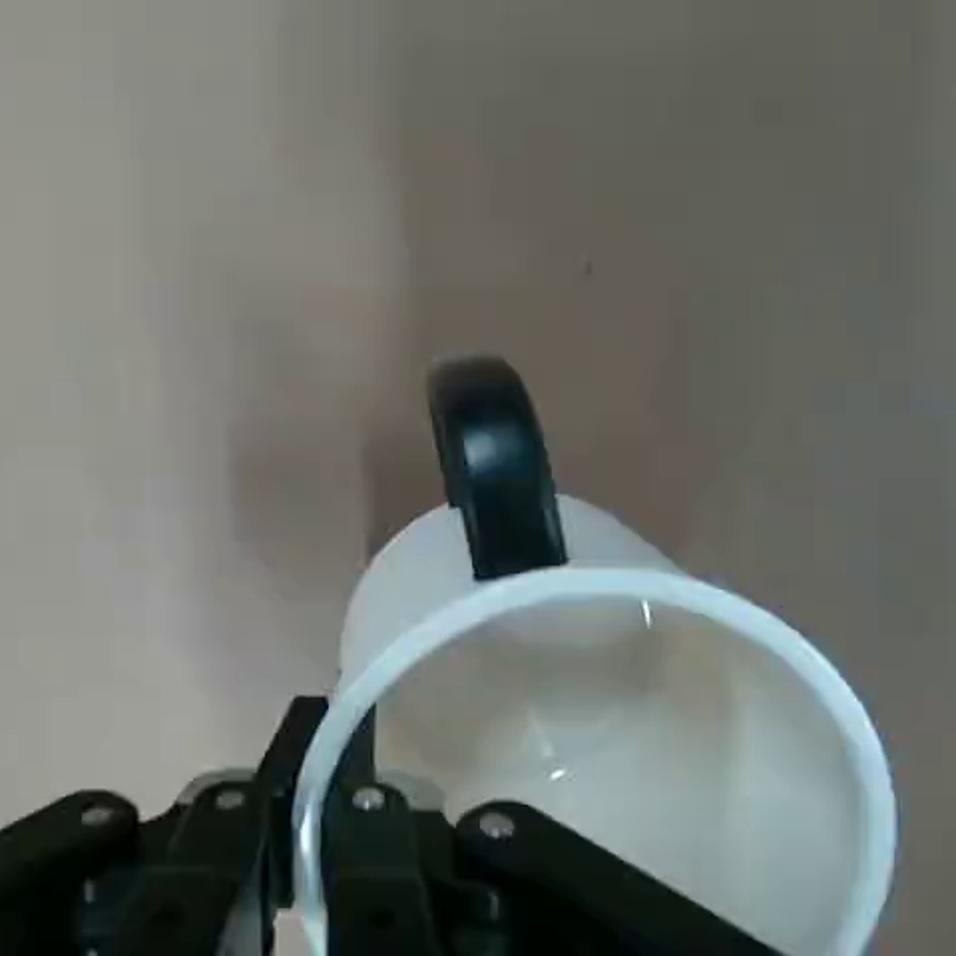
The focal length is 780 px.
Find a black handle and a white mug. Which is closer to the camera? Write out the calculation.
Black handle: at (494, 469), depth: about 12.0 cm
White mug: at (628, 737), depth: about 18.4 cm
Comparison: 12.0 < 18.4
Closer to the camera: black handle
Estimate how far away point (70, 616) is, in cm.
24.3
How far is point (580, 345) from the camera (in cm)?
22.0
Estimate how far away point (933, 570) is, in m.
0.229
